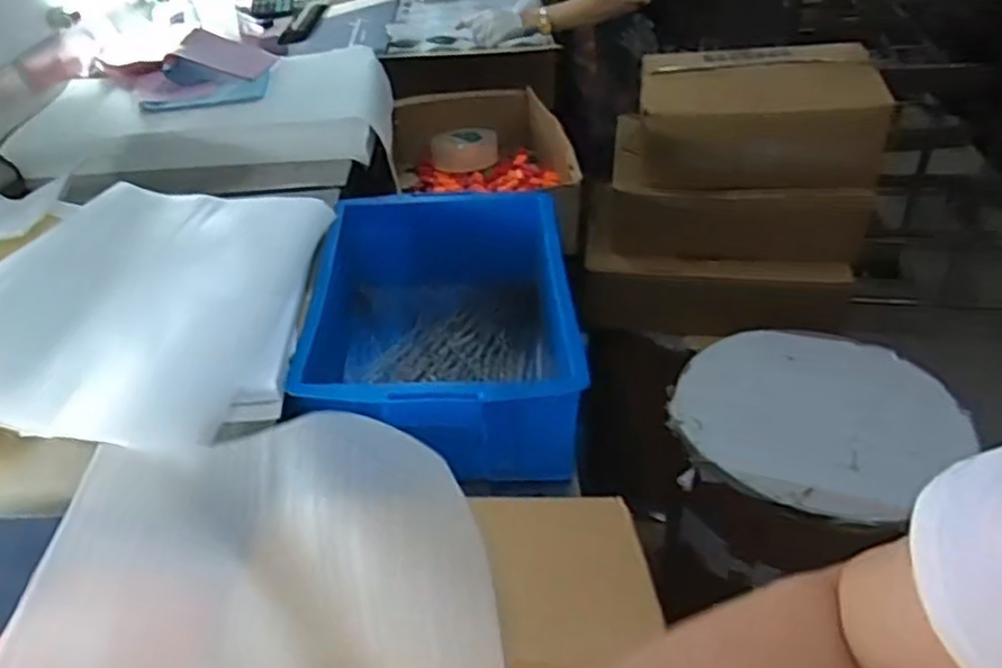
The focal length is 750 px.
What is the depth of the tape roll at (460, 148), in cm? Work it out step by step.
Edges: (429, 151), (498, 151)
Actual size ~ 13.0 cm
Apparent size = 498 - 429 = 69 px
Depth = focal length * actual size / apparent size = 750 * 13.0 / 69 = 141.3 cm
